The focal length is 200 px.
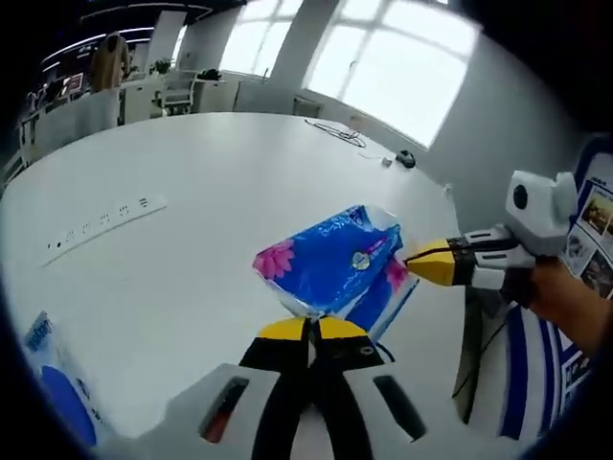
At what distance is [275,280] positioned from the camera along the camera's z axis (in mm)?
129

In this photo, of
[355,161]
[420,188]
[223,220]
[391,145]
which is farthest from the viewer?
[391,145]

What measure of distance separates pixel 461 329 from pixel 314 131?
1.05m

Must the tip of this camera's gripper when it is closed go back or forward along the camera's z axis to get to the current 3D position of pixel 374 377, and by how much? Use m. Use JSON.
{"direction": "back", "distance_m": 0.070}

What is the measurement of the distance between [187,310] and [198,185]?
0.26 m

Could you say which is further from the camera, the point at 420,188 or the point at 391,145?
the point at 391,145

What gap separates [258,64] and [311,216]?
11.431ft

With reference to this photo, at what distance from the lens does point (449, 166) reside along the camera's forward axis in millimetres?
1591

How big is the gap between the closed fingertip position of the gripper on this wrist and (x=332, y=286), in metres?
0.02

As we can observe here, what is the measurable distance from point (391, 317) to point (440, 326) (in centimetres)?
23.8

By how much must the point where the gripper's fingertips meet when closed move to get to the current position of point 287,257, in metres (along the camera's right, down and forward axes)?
(-0.014, -0.030, 0.015)

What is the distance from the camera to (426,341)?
0.26m

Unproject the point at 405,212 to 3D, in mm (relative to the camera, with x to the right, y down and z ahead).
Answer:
(306, -52, 610)

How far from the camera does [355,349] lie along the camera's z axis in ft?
0.25

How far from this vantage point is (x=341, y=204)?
1.584 feet

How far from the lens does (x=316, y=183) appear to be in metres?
0.52

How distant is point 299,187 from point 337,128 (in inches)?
41.83

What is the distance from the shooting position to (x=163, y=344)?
142 mm

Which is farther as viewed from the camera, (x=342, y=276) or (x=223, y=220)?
(x=223, y=220)

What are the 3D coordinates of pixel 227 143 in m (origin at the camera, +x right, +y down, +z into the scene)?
(-0.256, -0.257, 0.536)

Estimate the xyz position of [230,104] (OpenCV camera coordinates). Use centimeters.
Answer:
(-132.2, -199.3, 263.2)

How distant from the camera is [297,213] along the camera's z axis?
39.4cm

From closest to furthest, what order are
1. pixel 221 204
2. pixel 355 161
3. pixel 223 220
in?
1. pixel 223 220
2. pixel 221 204
3. pixel 355 161

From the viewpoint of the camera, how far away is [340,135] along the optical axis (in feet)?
3.76

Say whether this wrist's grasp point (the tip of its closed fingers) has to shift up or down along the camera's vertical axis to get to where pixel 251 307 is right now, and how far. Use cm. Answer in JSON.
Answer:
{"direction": "down", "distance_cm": 4.4}

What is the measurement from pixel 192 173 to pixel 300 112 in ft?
6.63

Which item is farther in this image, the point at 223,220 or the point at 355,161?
the point at 355,161
